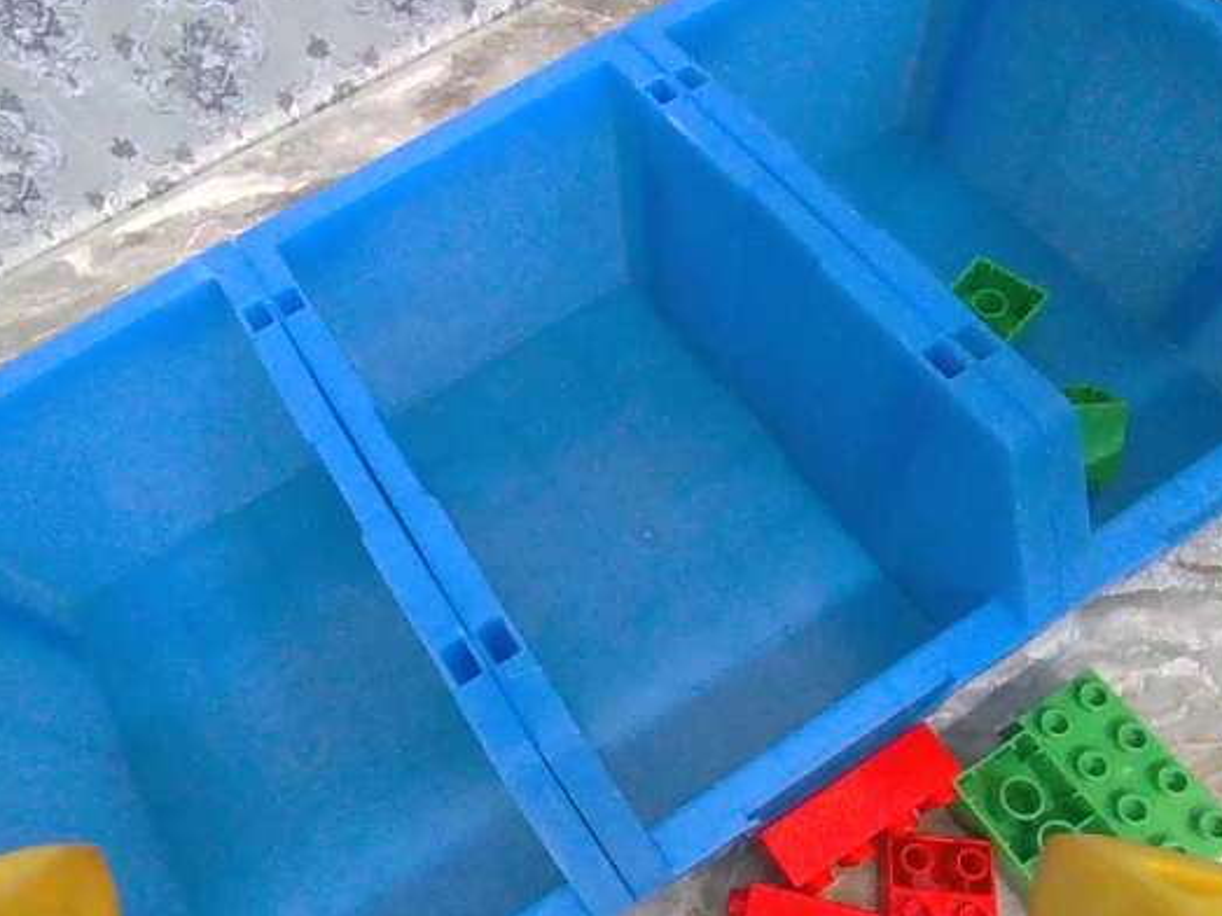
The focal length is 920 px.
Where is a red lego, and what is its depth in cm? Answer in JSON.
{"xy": [907, 779], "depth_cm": 28.2}
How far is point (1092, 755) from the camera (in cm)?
28.7
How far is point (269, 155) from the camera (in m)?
0.482
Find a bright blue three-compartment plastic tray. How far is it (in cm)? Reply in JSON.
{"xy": [452, 557], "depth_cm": 24.3}
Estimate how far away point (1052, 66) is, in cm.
34.2
